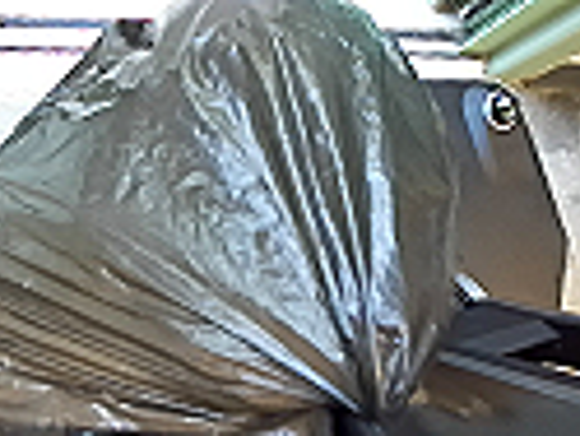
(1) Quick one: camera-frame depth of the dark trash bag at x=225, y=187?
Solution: I'd estimate 13.9 cm.
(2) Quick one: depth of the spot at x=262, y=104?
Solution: I'd estimate 14.8 cm.
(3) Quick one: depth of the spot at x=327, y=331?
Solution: I'd estimate 12.4 cm.
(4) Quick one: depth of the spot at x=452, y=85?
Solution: I'd estimate 59.4 cm.
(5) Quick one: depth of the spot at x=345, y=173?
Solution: I'd estimate 14.1 cm.
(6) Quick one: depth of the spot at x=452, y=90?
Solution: I'd estimate 59.4 cm.
